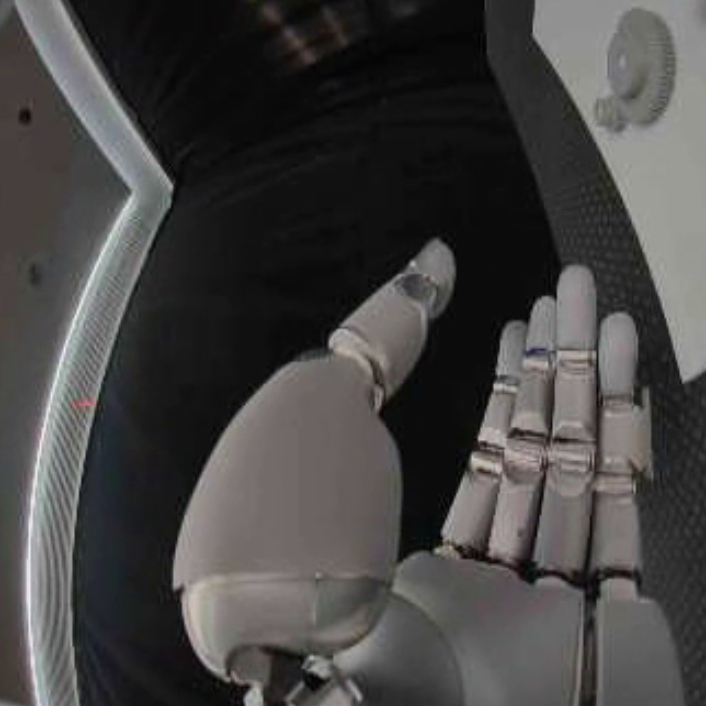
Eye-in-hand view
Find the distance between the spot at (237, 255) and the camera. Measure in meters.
1.148 m
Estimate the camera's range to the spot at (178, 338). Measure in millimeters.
1135 mm
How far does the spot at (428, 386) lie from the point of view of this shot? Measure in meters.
0.673 m
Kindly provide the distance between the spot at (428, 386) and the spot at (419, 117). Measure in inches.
37.1 in
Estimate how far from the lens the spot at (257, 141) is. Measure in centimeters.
149.1 cm
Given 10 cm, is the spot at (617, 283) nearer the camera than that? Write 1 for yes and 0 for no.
0
